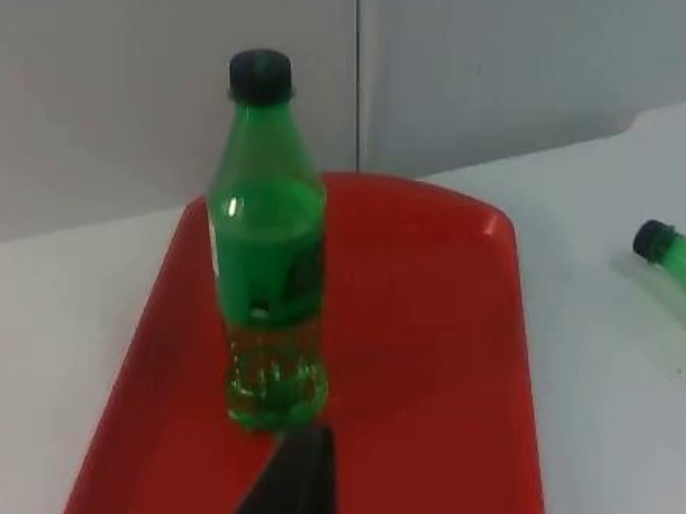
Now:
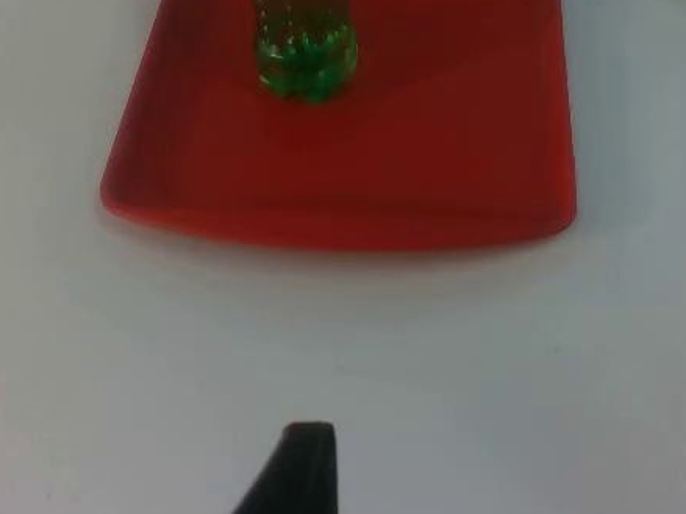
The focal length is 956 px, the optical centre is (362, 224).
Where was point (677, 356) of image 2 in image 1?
out of view
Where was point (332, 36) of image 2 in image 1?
[302, 371]
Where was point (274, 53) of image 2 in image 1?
[244, 390]
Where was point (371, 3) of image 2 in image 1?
[342, 334]
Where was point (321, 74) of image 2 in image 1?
[290, 414]
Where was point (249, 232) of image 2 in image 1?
out of view
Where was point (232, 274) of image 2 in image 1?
out of view
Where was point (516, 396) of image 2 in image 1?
out of view
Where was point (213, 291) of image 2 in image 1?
out of view
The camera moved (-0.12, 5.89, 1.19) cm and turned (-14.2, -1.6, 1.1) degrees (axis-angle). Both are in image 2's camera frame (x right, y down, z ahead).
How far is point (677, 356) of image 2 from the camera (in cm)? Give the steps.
In image 1: out of view, so can't triangulate
Estimated depth ≈ 45.9 cm
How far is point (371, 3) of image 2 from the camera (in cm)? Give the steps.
In image 1: (342, 334)
Lens distortion: small
With the camera's turn undone = (342, 334) rotated by (14.2, 1.6, -1.1) degrees = (369, 96)
Disparity in y = 96 - 3 = 93 px
Pixels from centre = 96 - 224 = -128 px
Depth = (focal length × move down - pixels from centre × move ahead) / disparity = (956 × 5.89 - (-128) × 1.19) / 93 = (5630.84 - (-152.32)) / 93 = 5783.16 / 93 = 62.2 cm
